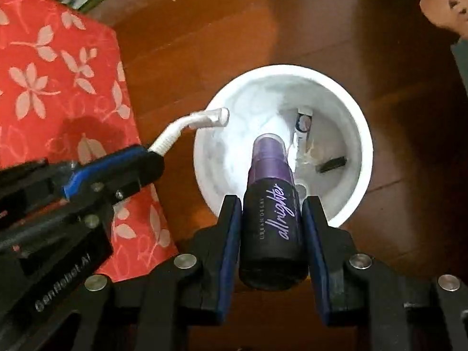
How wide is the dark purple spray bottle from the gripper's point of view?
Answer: 22 millimetres
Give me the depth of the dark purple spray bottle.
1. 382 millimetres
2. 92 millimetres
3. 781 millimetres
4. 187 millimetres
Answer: 2.
